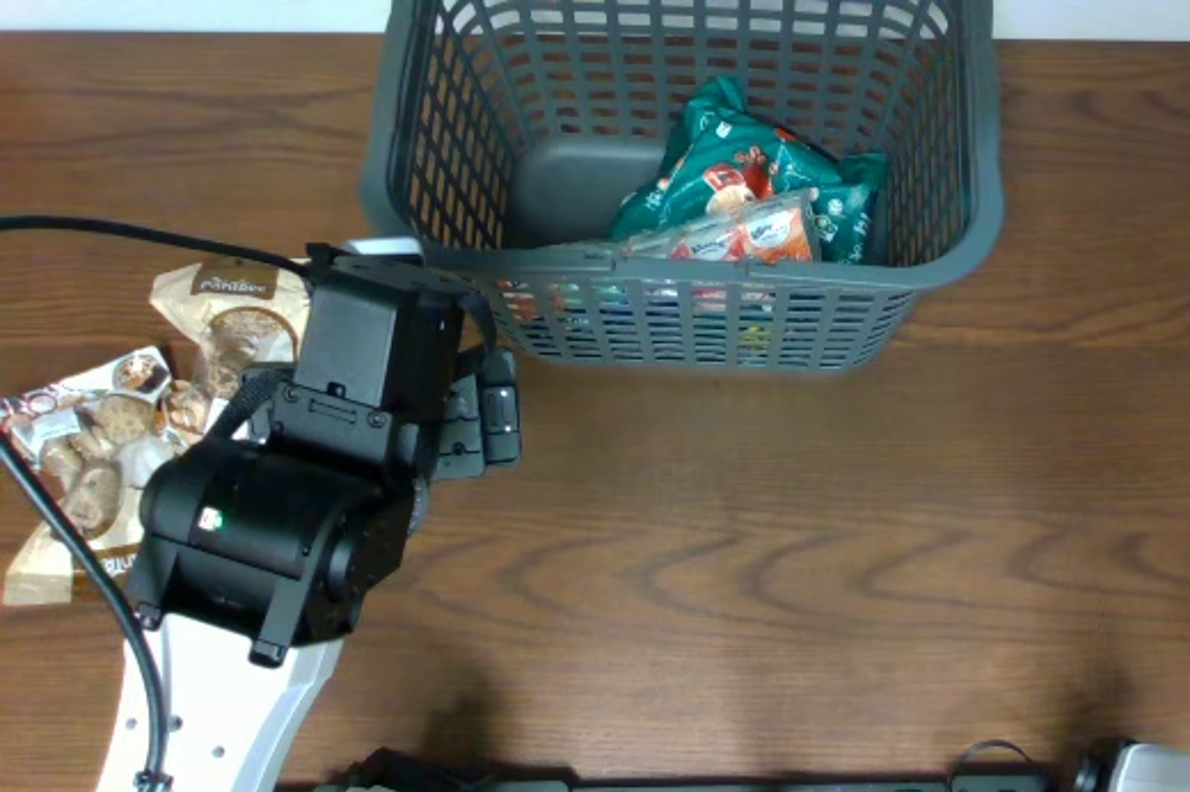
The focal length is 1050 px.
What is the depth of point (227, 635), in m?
0.38
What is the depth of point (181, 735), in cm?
37.4
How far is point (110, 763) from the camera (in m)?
0.38
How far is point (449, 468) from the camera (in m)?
0.57
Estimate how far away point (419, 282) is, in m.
0.44
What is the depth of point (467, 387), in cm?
56.0
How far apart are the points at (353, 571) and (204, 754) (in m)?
0.08
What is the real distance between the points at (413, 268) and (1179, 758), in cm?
51.0
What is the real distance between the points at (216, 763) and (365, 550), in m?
0.09
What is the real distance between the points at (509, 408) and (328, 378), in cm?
16.7
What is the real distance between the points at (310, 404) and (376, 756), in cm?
36.5
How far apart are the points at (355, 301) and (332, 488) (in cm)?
7.8
